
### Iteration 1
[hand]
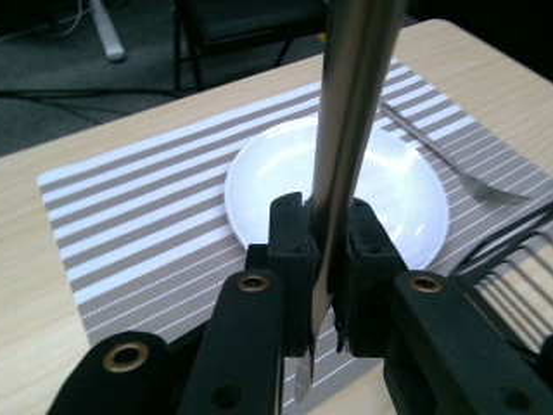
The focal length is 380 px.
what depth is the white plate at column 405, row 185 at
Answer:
~357 millimeters
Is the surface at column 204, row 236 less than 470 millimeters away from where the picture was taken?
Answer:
yes
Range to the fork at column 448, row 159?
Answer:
~384 millimeters
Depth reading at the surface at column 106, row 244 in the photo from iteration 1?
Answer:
~321 millimeters

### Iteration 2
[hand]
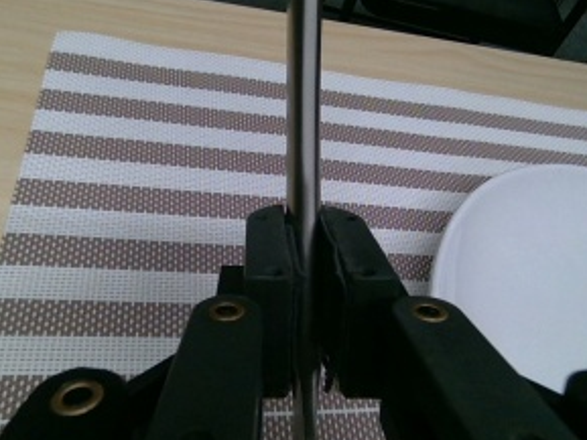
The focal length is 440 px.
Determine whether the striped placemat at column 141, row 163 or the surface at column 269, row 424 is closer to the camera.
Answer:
the surface at column 269, row 424
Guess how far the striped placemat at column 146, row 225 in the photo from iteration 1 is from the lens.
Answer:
~333 millimeters
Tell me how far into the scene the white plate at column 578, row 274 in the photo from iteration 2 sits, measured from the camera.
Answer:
~190 millimeters

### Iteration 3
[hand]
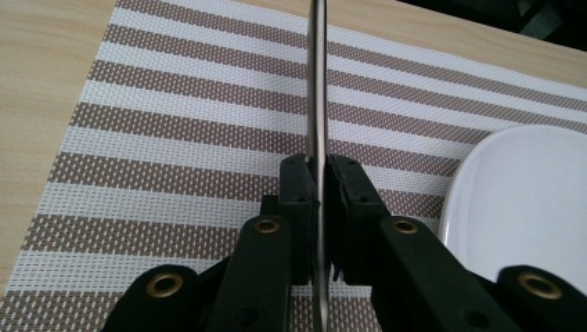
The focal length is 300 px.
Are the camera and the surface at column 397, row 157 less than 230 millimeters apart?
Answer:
yes
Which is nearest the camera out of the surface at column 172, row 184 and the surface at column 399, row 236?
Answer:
the surface at column 399, row 236
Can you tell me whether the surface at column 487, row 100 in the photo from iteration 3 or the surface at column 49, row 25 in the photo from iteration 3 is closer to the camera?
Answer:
the surface at column 49, row 25 in the photo from iteration 3

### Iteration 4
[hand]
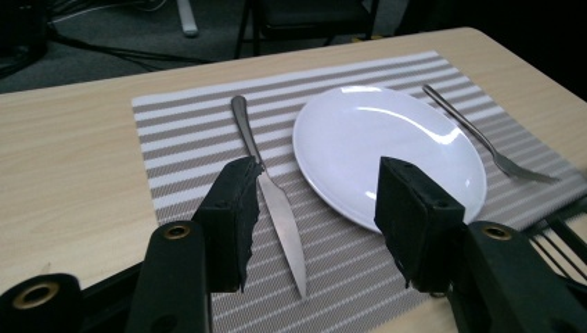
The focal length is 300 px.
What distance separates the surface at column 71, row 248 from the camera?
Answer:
~229 millimeters
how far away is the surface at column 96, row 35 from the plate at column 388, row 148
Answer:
~1670 millimeters
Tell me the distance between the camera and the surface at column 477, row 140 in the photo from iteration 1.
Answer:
~410 millimeters
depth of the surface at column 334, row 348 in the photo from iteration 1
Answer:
~273 millimeters
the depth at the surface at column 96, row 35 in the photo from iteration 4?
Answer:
~1453 millimeters
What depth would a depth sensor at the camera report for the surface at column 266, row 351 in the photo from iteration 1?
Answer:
~55 millimeters
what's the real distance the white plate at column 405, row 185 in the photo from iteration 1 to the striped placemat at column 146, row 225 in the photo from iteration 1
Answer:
~243 millimeters
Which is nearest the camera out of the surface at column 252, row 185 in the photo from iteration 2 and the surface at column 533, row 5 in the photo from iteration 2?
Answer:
the surface at column 252, row 185 in the photo from iteration 2
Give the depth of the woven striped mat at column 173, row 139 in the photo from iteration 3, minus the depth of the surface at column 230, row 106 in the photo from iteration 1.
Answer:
-314 millimeters
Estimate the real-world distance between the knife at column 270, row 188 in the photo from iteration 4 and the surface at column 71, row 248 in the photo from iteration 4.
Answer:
~164 millimeters
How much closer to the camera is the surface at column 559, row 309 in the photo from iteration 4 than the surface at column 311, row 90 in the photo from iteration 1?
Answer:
406 millimeters
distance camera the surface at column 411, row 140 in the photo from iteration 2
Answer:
~215 millimeters
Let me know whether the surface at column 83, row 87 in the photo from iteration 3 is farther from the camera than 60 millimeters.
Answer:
yes
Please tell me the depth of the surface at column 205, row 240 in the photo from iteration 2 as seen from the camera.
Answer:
~157 millimeters
